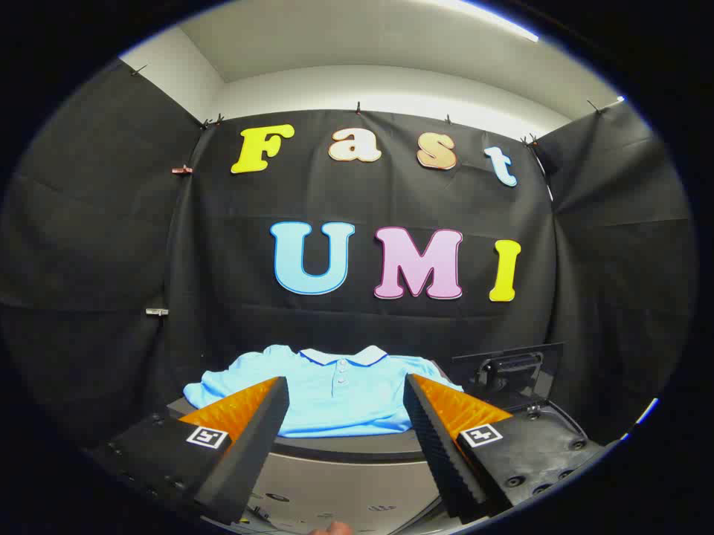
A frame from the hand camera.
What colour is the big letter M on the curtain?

Pinkish purple

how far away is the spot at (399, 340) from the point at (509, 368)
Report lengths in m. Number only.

0.488

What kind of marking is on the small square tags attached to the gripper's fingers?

Each tag has a blocky black-and-white pattern, like a fiducial marker.

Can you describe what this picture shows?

A fisheye view past two gripper jaws shows a short-sleeved collared shirt laid on a table, with colourful letters spelling "Fast UMI" on a dark curtain behind it.

